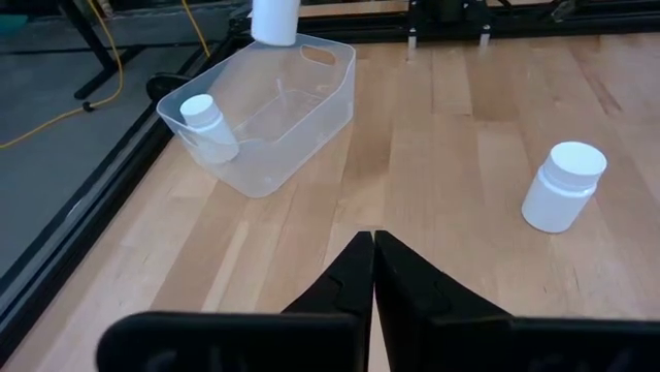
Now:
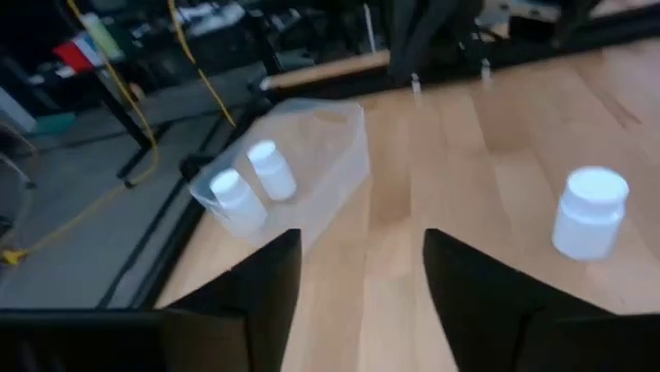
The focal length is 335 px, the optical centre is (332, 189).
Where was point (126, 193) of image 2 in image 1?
[84, 116]
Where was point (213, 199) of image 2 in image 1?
[183, 123]
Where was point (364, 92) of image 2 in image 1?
[357, 39]
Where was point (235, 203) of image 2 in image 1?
[206, 130]
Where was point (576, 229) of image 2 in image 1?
[548, 200]
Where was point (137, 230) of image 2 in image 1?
[94, 158]
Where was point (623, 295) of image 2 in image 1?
[576, 266]
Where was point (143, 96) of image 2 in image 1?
[111, 10]
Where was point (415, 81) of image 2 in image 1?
[412, 35]
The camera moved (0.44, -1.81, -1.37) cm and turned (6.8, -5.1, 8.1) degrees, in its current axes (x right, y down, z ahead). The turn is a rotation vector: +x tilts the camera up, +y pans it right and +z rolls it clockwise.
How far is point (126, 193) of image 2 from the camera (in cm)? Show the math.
Same point in image 1: (84, 116)
Lens distortion: small
Without the rotation = (84, 116) rotated by (-6.8, 5.1, -8.1) degrees = (126, 191)
Disparity in y = 191 - 193 = -2 px, too small to triangulate
Depth by eye ≈ 222.6 cm
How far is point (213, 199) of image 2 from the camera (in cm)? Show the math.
Same point in image 1: (183, 123)
Lens distortion: small
Without the rotation = (183, 123) rotated by (-6.8, 5.1, -8.1) degrees = (214, 183)
Disparity in y = 183 - 199 = -16 px
Pixels from centre = 183 - 189 = -6 px
Depth = (focal length × move down - pixels from centre × move ahead) / disparity = (335 × (-1.81) - (-6) × (-1.37)) / (-16) = (-606.35 - 8.22) / (-16) = -614.57 / (-16) = 38.4 cm
